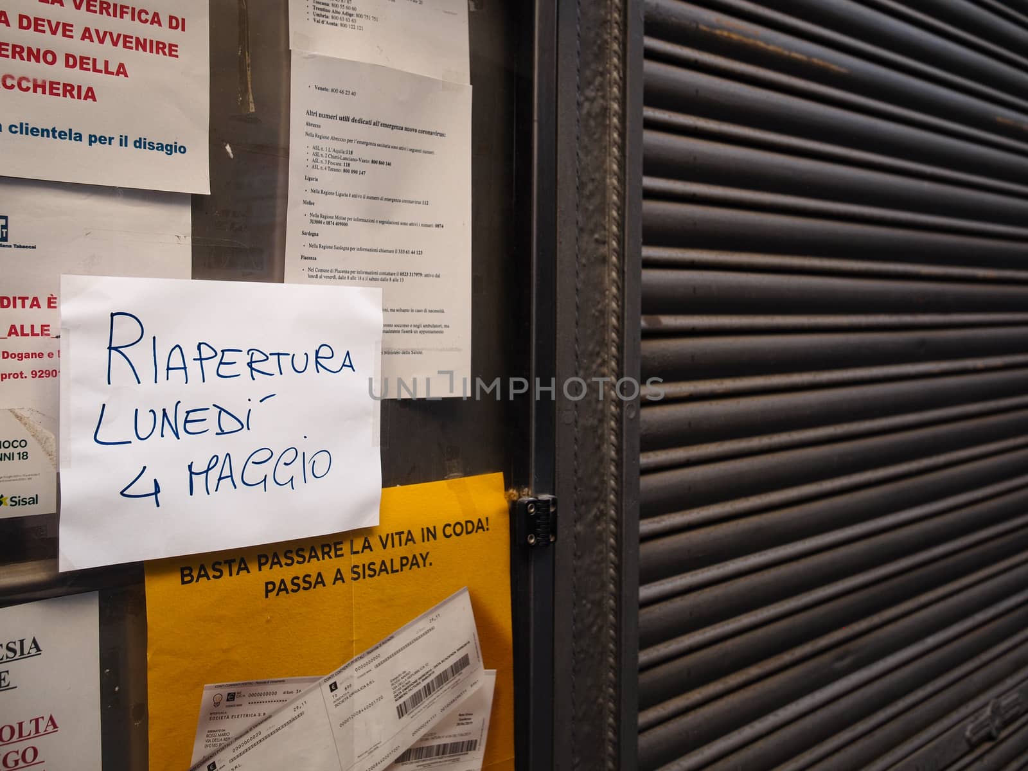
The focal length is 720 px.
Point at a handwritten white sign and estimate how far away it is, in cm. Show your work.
Pixel: (214, 414)
Opposite edges: (63, 442), (374, 374)
Span in the image = √((374 - 63)² + (442 - 374)²) = 318 px
Physical span ≈ 24.5 cm
Distance from the camera = focal length · physical span / span in the image = 720 · 24.5 / 318 = 55.5 cm
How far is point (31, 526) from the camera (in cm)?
51.2
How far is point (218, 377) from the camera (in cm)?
55.4
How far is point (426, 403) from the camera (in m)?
0.649
